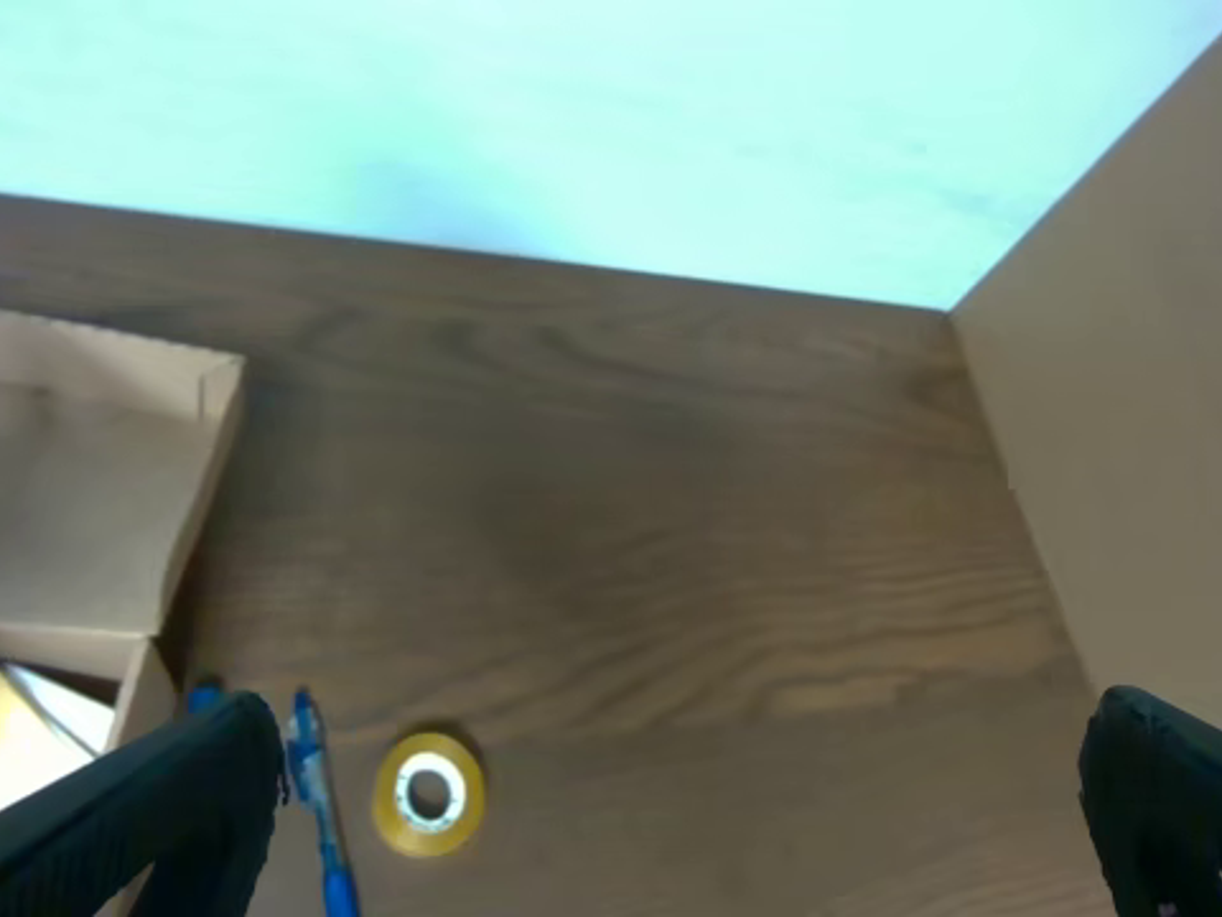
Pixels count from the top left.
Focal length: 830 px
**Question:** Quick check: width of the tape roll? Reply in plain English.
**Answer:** The width across the tape roll works out to 0.054 m.

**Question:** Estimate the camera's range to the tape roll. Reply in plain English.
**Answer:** Measured from the camera, the tape roll is 0.402 m away.

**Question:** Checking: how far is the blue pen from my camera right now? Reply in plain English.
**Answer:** The picture puts the blue pen at a depth of 0.412 m.

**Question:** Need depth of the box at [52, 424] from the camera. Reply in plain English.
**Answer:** The estimated depth of the box at [52, 424] from the camera is 0.437 m.

